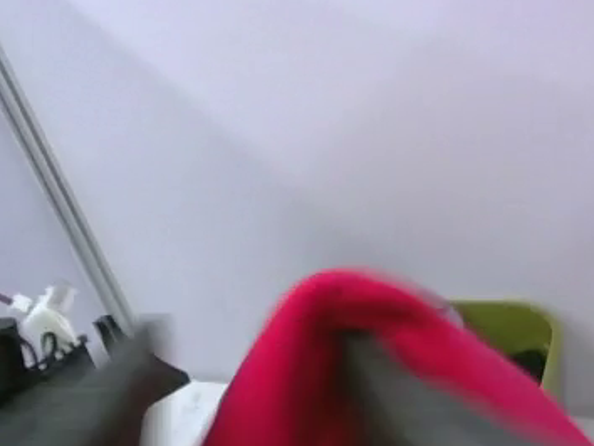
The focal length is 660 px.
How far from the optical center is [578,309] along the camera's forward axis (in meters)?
0.783

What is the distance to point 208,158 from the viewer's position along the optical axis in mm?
898

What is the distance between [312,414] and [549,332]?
0.745m

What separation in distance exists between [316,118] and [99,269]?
53.3 centimetres

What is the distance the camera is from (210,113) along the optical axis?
0.854 meters

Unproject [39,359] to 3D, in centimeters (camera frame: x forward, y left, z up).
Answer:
(58.9, 23.8, -12.6)

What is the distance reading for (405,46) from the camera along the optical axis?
2.287 feet

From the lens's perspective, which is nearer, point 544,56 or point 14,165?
point 544,56

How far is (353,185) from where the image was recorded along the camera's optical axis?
82.2 cm

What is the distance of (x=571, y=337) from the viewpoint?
0.808 metres

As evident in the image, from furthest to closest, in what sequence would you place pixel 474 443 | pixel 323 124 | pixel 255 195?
1. pixel 255 195
2. pixel 323 124
3. pixel 474 443

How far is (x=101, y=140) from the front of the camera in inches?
38.10

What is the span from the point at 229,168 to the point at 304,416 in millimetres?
781

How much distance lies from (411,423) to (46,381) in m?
0.547

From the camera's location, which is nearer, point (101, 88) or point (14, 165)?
point (101, 88)

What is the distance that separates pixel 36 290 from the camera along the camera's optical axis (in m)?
1.025

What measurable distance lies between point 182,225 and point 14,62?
0.347 metres

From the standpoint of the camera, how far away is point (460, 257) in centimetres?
81.4

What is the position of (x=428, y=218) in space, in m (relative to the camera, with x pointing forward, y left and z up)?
(0.802, -0.157, 0.005)

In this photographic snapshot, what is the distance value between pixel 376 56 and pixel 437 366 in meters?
0.635

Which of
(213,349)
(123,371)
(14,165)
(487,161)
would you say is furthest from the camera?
(213,349)

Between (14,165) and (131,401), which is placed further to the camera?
(14,165)

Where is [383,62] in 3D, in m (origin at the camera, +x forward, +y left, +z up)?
(0.717, -0.092, 0.172)
